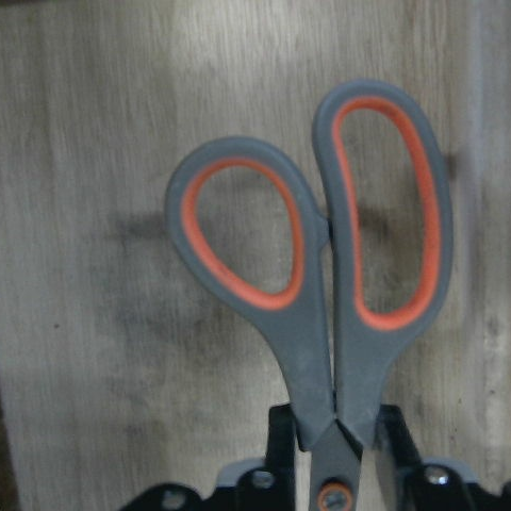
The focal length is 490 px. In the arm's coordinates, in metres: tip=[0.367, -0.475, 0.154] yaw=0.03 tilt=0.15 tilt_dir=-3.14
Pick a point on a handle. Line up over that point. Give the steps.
Handle: pixel (371, 338)
Where the gripper would land: (335, 435)
Gap right in the image ≈ 0.012 m
Gap up in the image ≈ 0.037 m
Image right, in the arm's axes = (cos(yaw), sin(yaw)) = (cos(0.03), sin(0.03)) = (1.000, 0.030)
Image up, in the arm's axes = (-sin(yaw), cos(yaw)) = (-0.030, 1.000)
Move = gap right · image right + gap up · image up = 0.012 · (1.000, 0.030) + 0.037 · (-0.030, 1.000) = (0.011, 0.037) m
Goal = tip + move = (0.367, -0.475) + (0.011, 0.037) = (0.378, -0.438) m
Length of the move = √(0.011² + 0.037²) = 0.039 m
Lined up already (within 0.02 m)? 0.039 ≥ 0.02, so no
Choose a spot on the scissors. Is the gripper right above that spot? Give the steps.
Scissors: pixel (334, 412)
Where the gripper would land: (335, 435)
Gap right in the image ≈ 0.000 m
Gap up in the image ≈ 0.014 m
Image right, in the arm's axes = (cos(yaw), sin(yaw)) = (cos(0.03), sin(0.03)) = (1.000, 0.030)
Image up, in the arm's axes = (-sin(yaw), cos(yaw)) = (-0.030, 1.000)
Move = gap right · image right + gap up · image up = 0.000 · (1.000, 0.030) + 0.014 · (-0.030, 1.000) = (0.000, 0.014) m
Goal = tip + move = (0.367, -0.475) + (0.000, 0.014) = (0.367, -0.461) m
Length of the move = √(0.000² + 0.014²) = 0.014 m
Lined up (within 0.02 m)? 0.014 < 0.02, so yes
